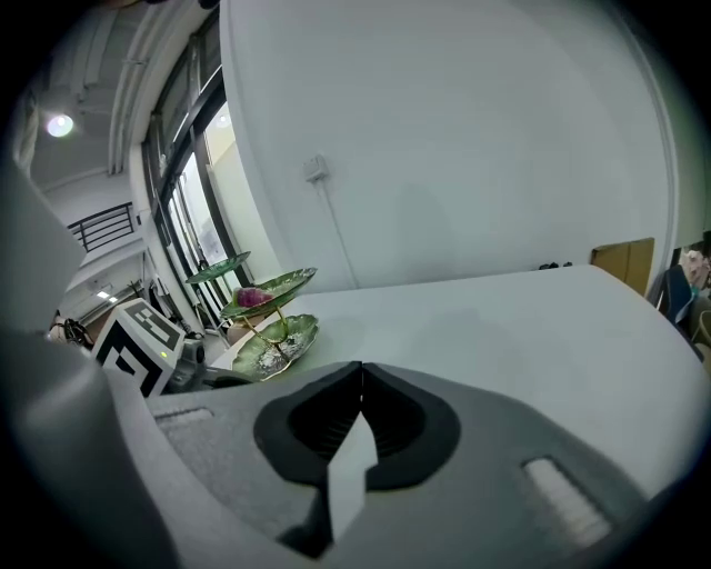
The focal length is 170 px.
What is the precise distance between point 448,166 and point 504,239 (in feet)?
1.027

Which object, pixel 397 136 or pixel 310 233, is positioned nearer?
pixel 397 136

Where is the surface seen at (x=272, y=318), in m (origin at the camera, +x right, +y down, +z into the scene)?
(-0.354, 0.151, 0.641)

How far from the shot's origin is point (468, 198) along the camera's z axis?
0.458 m

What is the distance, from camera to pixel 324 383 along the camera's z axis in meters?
0.073

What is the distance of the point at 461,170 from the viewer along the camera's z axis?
0.428 meters

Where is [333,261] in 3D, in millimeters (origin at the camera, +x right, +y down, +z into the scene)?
(-109, -88, 730)

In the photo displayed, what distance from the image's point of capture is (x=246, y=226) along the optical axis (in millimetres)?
1251

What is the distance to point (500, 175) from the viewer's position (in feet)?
1.270

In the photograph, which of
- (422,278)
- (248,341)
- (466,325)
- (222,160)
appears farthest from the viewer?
(222,160)

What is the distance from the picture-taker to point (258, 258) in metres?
1.360

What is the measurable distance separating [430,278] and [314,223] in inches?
20.51

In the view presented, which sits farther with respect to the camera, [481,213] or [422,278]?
[422,278]

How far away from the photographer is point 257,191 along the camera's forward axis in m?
0.674

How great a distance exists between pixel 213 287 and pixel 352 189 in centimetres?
224.7

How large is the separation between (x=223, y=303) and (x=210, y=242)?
82.1 cm

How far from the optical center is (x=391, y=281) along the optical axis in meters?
0.679

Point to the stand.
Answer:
(273,321)
